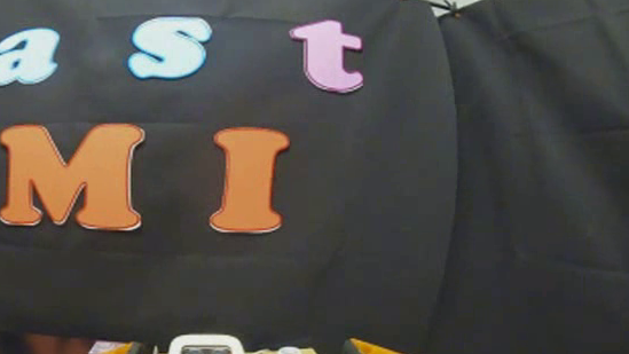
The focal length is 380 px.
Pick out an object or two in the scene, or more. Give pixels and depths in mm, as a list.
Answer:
- black booth wall (533, 194): 930 mm

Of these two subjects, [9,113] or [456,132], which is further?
[456,132]

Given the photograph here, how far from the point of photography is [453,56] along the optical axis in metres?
1.20

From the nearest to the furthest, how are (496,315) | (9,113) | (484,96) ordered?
(9,113) → (496,315) → (484,96)

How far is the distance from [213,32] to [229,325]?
89.7cm

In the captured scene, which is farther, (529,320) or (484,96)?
(484,96)

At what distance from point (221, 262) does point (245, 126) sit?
1.304 feet

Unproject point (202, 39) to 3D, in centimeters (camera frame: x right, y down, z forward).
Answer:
(-27.9, -43.0, 90.9)

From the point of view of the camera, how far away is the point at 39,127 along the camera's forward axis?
768 millimetres

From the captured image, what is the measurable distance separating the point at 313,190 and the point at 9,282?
0.88 m

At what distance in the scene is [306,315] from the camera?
3.091 ft

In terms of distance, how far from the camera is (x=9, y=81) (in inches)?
29.38

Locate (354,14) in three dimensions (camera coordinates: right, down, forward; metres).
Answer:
(0.144, -0.576, 1.056)

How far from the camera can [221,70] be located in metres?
0.92

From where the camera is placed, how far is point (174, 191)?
2.833ft

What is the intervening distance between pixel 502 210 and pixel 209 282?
0.85m

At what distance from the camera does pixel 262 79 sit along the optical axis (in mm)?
950

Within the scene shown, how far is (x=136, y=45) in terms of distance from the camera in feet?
2.82
